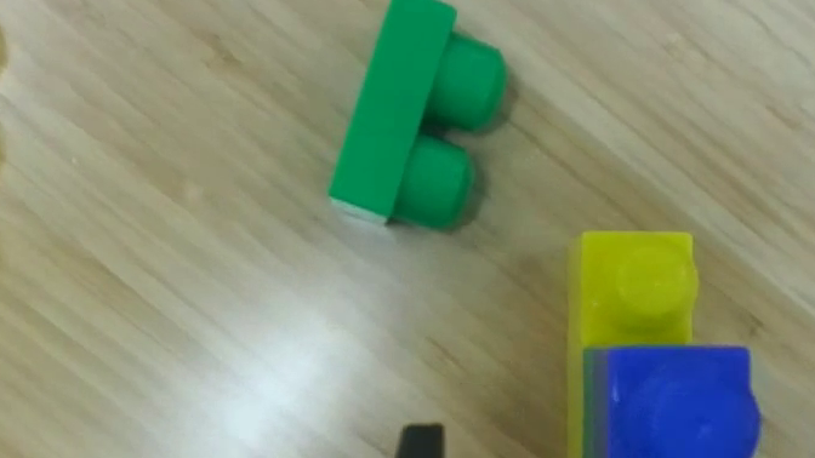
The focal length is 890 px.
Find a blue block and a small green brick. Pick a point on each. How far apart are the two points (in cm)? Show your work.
Blue block: at (672, 425), depth ≈ 19.0 cm
Small green brick: at (436, 82), depth ≈ 25.9 cm
Difference across the image ≈ 11.1 cm
Depth difference = 25.9 - 19.0 = 6.9 cm
Distance = sqrt(difference across the image^2 + depth difference^2) = sqrt(11.1^2 + 6.9^2) = 13.1 cm
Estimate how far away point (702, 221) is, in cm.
29.1
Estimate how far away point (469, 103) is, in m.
0.26
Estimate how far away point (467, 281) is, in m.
0.29
